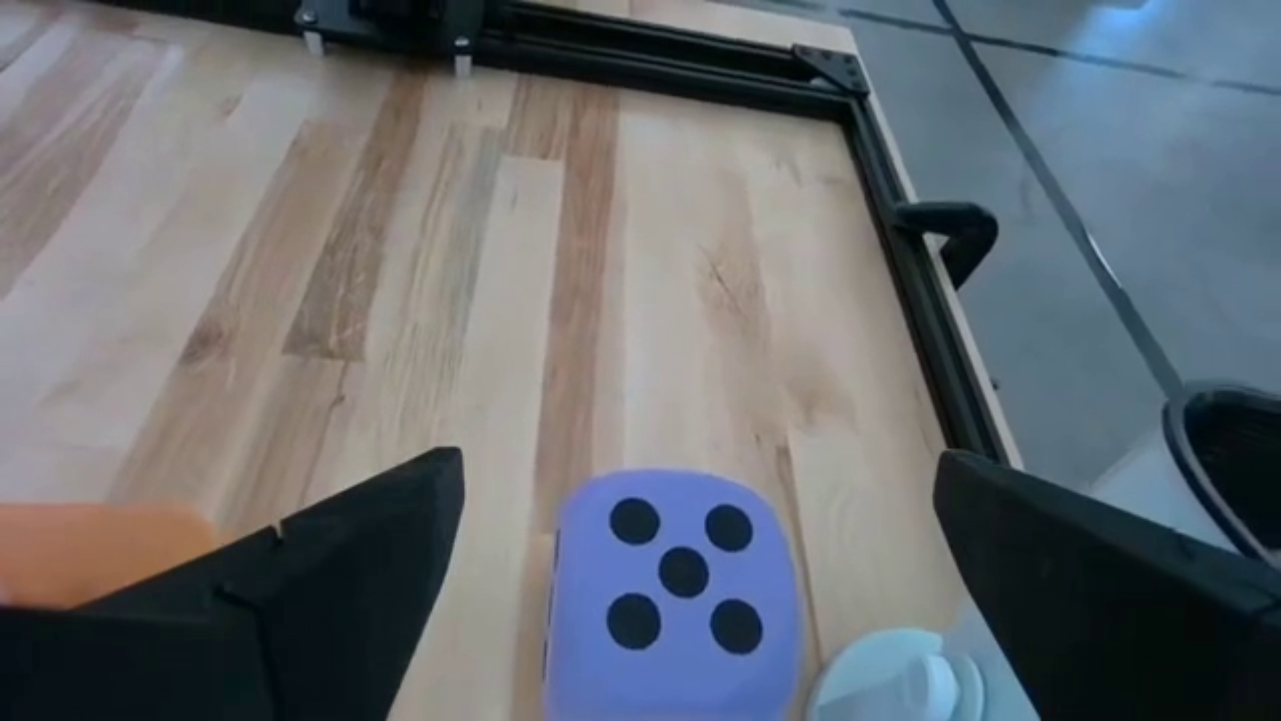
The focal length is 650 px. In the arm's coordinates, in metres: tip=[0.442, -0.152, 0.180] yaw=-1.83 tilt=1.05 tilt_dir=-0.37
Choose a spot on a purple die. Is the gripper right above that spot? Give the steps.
Purple die: pixel (673, 621)
Going straight down, the gripper lands at: (605, 654)
Gap right in the picture ~ 0.021 m
Gap up in the picture ~ 0.011 m
Picture right, in the arm's axes = (cos(yaw), sin(yaw)) = (cos(-1.83), sin(-1.83)) = (-0.256, -0.967)
Picture up, in the arm's axes = (-sin(yaw), cos(yaw)) = (0.967, -0.256)
Move = gap right * picture right + gap up * picture up = 0.021 * (-0.256, -0.967) + 0.011 * (0.967, -0.256) = (0.005, -0.023) m
Target = tip + move = (0.442, -0.152) + (0.005, -0.023) = (0.447, -0.175) m
Length of the move = sqrt(0.005**2 + (-0.023)**2) = 0.024 m
Lined up (within 0.02 m)? 0.024 >= 0.02, so no
